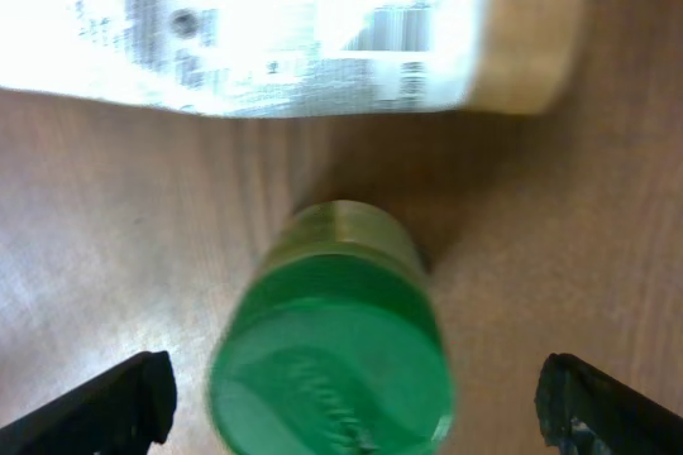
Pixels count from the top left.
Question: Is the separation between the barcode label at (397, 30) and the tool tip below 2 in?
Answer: no

